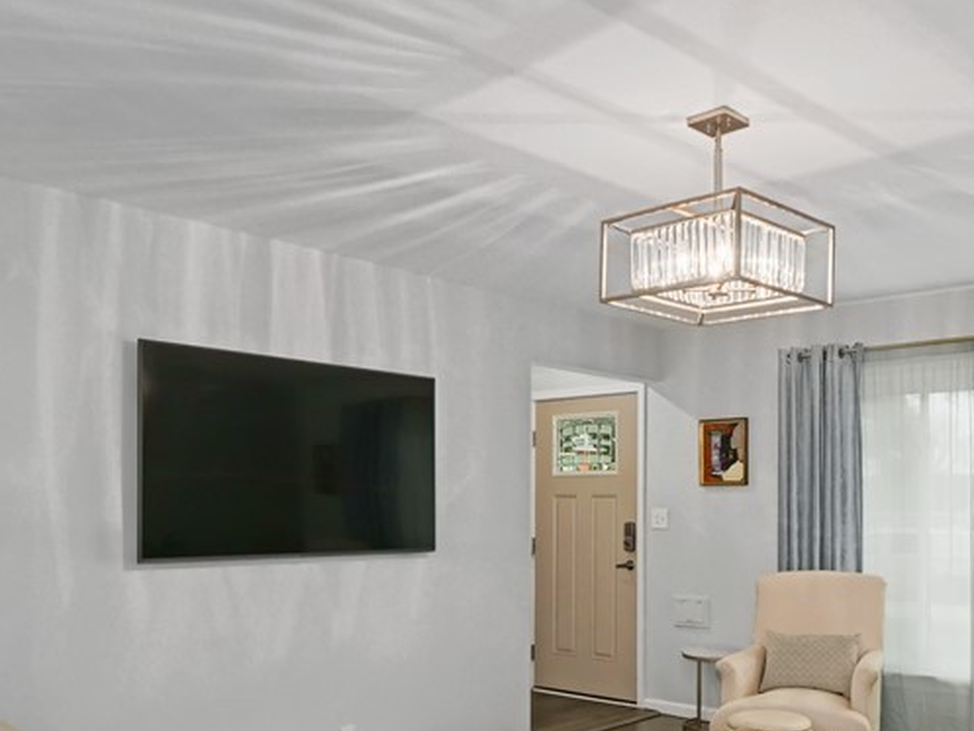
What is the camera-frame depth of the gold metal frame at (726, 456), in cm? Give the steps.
Edge pixels: (723, 418), (723, 487)
True size parallel to the image plane ~ 41.8 cm
Apparent size = 487 - 418 = 69 px
Focal length ~ 930 px
Depth = focal length * true size / apparent size = 930 * 41.8 / 69 = 563.4 cm
